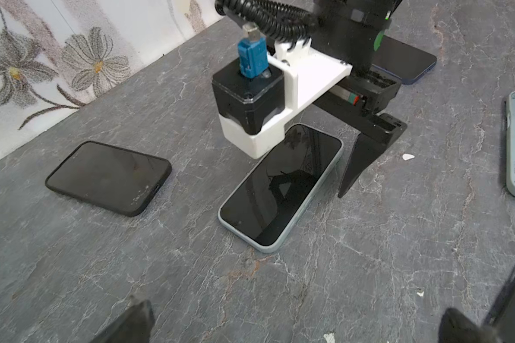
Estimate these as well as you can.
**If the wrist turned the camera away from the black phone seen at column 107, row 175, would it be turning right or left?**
Right.

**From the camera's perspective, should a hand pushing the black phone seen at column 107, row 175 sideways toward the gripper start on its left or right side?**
Left.

